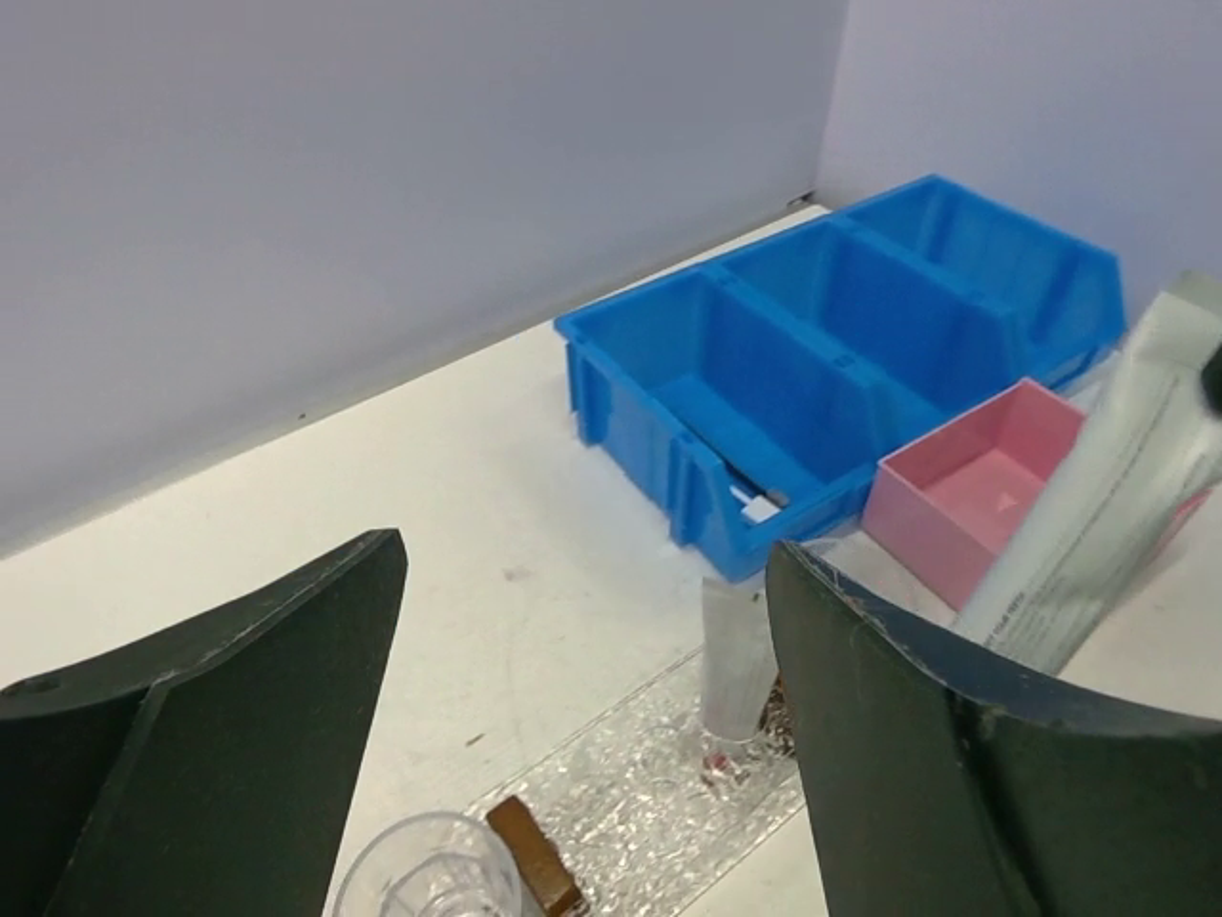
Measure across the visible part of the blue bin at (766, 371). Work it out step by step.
Physical span ≈ 47.2 cm
Edge pixels: (618, 459), (1118, 270)
Span in pixels = √((1118 − 618)² + (459 − 270)²) = 535 px
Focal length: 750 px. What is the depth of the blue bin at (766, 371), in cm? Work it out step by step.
Distance from the camera = focal length × physical span ÷ span in pixels = 750 × 47.2 ÷ 535 = 66.2 cm
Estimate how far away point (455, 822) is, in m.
0.350
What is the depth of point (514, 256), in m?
0.763
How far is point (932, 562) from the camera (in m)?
0.531
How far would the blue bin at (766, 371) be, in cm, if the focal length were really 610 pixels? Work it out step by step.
Distance from the camera = focal length × physical span ÷ span in pixels = 610 × 47.2 ÷ 535 = 53.8 cm
